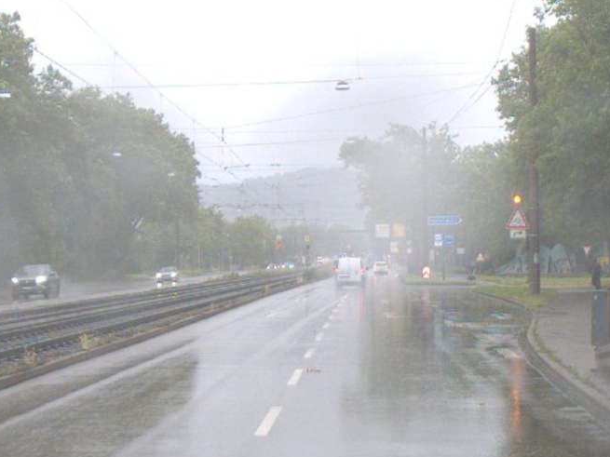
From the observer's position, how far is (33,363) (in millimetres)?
21475

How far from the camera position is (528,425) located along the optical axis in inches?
2689

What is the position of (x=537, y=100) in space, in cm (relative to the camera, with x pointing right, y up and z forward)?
(1186, 625, 7613)

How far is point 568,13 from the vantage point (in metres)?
65.8

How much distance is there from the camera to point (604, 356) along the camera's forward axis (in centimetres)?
2152

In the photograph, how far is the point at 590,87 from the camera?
6362 cm

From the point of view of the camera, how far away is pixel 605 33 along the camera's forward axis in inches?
2597

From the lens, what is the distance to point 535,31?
255 ft

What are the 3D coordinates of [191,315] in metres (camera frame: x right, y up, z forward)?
(-3.09, -2.26, 41.56)

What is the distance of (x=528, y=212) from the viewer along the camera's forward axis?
68.9 meters

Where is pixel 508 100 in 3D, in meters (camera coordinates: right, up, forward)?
(10.82, 6.50, 79.46)

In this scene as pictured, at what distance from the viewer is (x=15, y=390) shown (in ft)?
60.6
